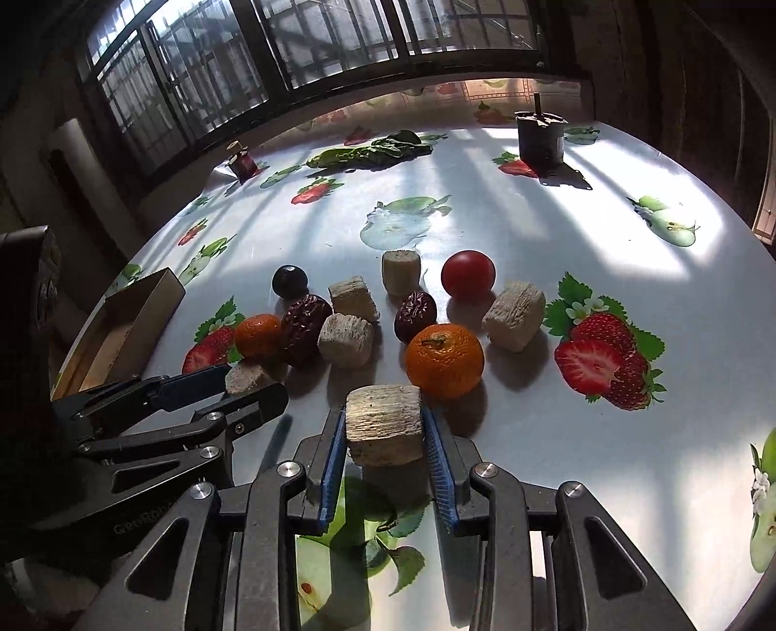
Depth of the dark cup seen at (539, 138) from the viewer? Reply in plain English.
About 24.4 cm.
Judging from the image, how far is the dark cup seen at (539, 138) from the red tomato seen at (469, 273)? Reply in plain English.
Straight line: 24.3 cm.
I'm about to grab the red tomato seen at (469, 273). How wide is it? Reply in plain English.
About 3.1 cm.
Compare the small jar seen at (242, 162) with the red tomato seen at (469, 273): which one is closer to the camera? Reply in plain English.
The red tomato is nearer the lens.
